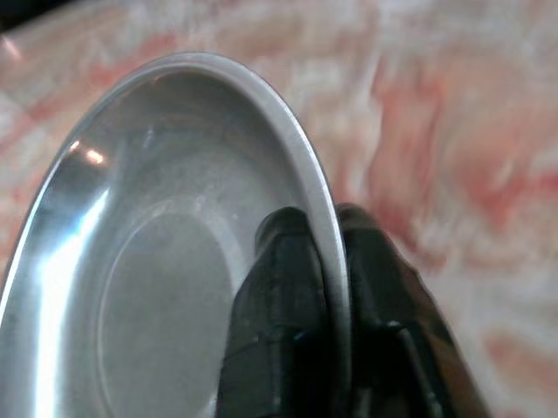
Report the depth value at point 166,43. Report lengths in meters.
Roughly 0.416 m from the viewpoint.
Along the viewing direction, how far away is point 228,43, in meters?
0.369 m or so.
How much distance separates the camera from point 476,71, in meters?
0.234 m or so.
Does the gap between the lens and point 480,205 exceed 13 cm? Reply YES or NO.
YES
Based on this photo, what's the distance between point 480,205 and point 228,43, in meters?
0.301 m or so.
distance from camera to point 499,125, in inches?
8.0 in.
